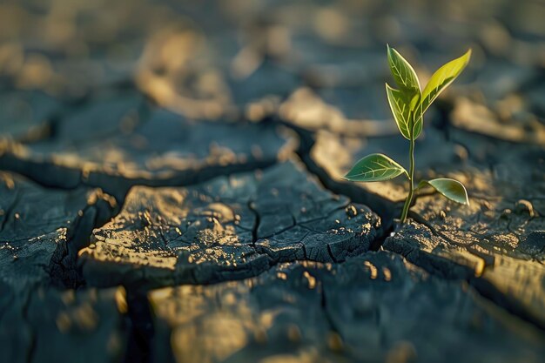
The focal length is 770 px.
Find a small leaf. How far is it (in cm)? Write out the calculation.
Pixel: (441, 81)
Opposite edges: (417, 114), (469, 50)
Size in the image = sqrt((469 - 417)**2 + (114 - 50)**2) = 82 px
Physical size ~ 3.5 cm
Depth = focal length * physical size / size in the image = 770 * 3.5 / 82 = 32.9 cm
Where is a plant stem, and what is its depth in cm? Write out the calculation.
Pixel: (410, 182)
Opposite edges: (404, 222), (413, 139)
Size in the image = sqrt((413 - 404)**2 + (222 - 139)**2) = 83 px
Physical size ~ 3.9 cm
Depth = focal length * physical size / size in the image = 770 * 3.9 / 83 = 36.2 cm
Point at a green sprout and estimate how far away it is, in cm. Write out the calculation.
Pixel: (411, 128)
Opposite edges: (402, 222), (413, 69)
Size in the image = sqrt((413 - 402)**2 + (222 - 69)**2) = 153 px
Physical size ~ 6.8 cm
Depth = focal length * physical size / size in the image = 770 * 6.8 / 153 = 34.2 cm
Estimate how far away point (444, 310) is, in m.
0.31
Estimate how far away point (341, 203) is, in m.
0.39
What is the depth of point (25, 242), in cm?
35.9
